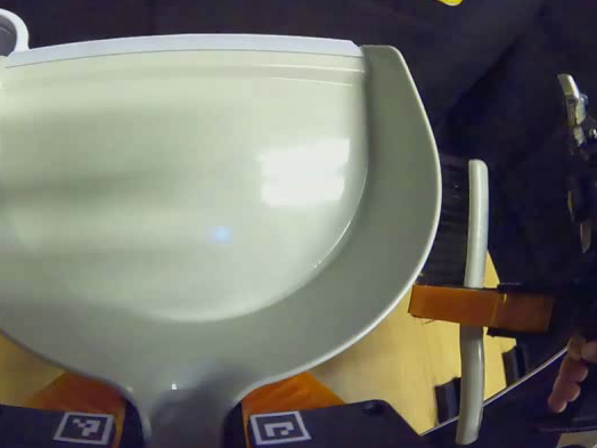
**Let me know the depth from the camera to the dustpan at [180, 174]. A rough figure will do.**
About 14 cm.

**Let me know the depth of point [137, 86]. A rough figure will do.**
About 13 cm.

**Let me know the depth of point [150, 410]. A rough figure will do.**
About 9 cm.

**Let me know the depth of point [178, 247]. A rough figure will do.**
About 14 cm.

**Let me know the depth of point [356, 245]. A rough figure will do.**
About 15 cm.

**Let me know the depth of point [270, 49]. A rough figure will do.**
About 14 cm.

